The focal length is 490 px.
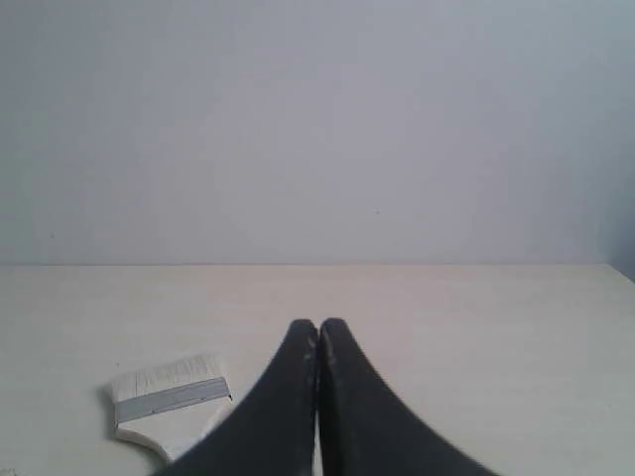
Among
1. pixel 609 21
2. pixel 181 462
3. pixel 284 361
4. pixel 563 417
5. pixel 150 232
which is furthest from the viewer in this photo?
pixel 150 232

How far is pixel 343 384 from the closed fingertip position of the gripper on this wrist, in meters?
0.03

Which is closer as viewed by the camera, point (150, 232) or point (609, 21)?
point (609, 21)

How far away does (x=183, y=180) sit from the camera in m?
0.66

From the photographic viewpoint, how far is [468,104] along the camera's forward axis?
2.036 ft

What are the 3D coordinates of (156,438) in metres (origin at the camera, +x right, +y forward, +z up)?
(-0.128, 0.394, -0.176)

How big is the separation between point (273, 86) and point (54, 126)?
285 mm

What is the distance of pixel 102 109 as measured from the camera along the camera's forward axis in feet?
2.04

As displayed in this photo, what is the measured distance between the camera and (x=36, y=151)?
2.105ft

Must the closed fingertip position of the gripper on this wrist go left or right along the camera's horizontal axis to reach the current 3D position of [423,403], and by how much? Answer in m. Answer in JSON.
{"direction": "right", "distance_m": 0.096}

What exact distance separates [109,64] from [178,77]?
0.271 ft

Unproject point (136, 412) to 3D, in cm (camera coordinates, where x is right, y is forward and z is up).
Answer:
(-15.5, 42.4, -16.6)

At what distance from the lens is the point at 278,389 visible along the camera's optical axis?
85mm

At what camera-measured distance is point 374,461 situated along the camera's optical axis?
0.210ft

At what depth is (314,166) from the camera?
0.65 metres

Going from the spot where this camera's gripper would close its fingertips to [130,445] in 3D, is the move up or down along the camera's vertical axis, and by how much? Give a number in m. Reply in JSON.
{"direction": "down", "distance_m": 0.147}

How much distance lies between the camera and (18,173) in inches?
25.69

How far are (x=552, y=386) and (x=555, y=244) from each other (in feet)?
0.95

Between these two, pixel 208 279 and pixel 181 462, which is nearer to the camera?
pixel 181 462

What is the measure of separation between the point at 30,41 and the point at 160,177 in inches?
8.53

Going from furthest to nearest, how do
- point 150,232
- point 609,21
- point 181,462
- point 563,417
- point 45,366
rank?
point 150,232
point 609,21
point 45,366
point 563,417
point 181,462

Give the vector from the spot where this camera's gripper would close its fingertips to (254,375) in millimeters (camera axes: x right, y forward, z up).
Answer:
(-59, 351, -118)

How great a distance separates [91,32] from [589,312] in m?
0.68

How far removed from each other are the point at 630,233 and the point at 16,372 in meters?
0.77

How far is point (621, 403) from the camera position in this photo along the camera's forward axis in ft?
1.45

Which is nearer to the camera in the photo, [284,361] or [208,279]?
[284,361]

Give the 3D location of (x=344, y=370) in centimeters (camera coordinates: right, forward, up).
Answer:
(0.5, 9.1, -2.8)
